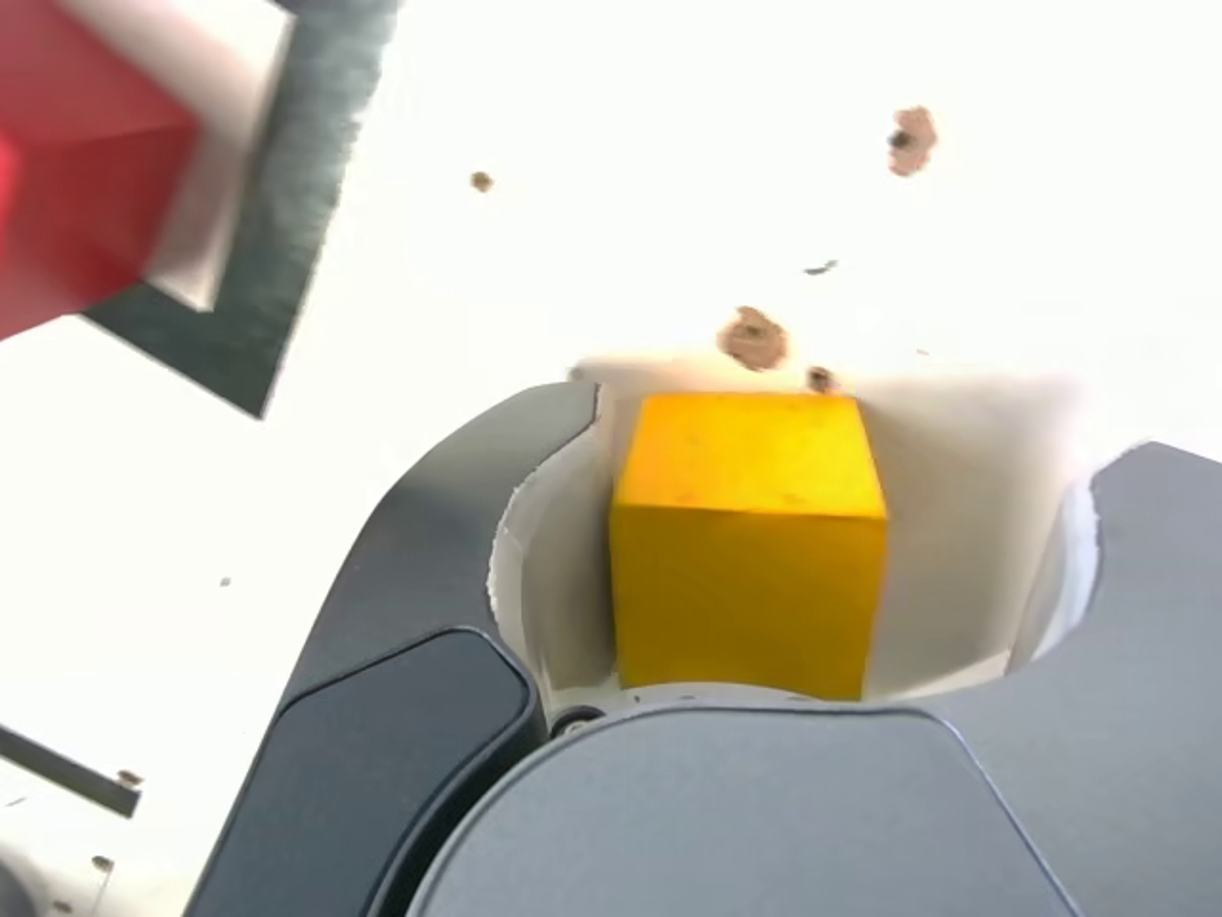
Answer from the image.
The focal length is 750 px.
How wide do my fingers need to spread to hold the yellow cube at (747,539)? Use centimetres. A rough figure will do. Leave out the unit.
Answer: 4
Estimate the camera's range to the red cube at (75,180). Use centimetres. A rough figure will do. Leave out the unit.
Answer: 11
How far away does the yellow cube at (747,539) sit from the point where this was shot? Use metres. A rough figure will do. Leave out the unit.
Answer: 0.11
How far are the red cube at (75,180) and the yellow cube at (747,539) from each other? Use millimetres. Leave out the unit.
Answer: 116
